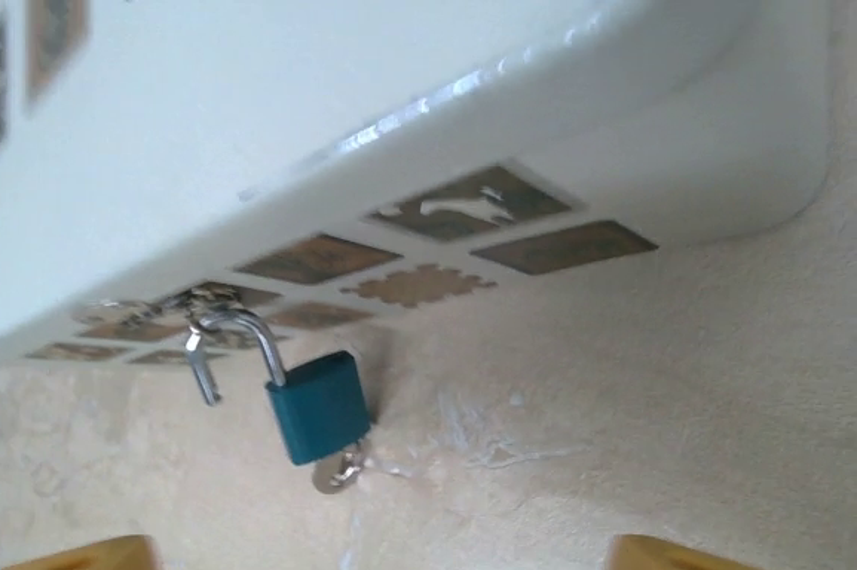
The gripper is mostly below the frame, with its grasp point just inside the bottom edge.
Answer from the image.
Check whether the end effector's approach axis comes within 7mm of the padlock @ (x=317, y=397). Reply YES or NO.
NO
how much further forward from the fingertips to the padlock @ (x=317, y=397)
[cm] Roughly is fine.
Around 6cm forward.
